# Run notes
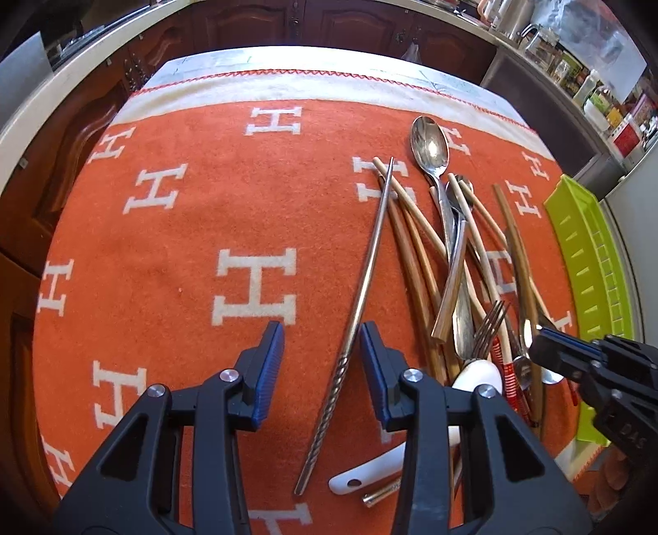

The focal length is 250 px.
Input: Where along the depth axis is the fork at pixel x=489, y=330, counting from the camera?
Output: 12.5 centimeters
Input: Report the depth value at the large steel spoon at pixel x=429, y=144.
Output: 18.7 centimeters
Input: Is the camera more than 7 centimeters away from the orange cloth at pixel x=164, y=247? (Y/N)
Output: Y
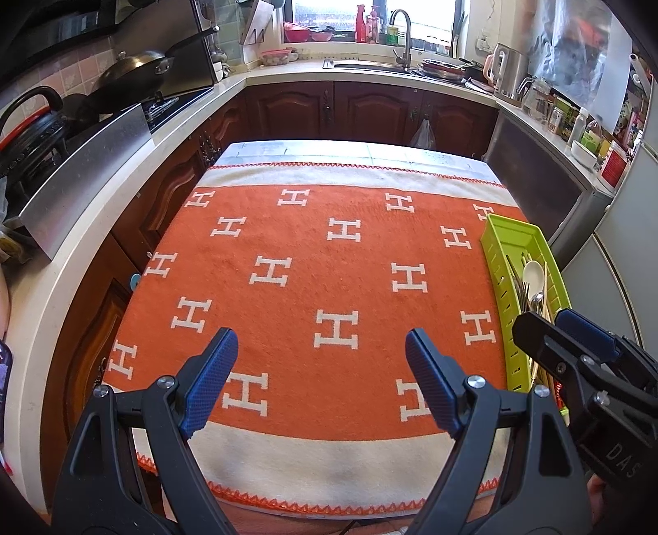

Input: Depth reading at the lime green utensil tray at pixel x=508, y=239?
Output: 33.5 centimeters
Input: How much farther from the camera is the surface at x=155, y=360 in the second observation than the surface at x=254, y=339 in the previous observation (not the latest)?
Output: 10.7 centimeters
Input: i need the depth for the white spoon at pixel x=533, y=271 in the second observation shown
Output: 27.6 centimeters
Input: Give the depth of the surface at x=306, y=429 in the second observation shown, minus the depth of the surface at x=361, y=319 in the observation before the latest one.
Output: 6.5 centimeters
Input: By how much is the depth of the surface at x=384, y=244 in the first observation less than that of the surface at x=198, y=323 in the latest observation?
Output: 10.9 centimeters
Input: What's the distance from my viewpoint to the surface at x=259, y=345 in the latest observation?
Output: 25.2 centimeters
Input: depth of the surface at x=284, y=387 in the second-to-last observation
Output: 11.6 centimeters
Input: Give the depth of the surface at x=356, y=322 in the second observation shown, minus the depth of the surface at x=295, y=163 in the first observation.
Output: 9.4 centimeters
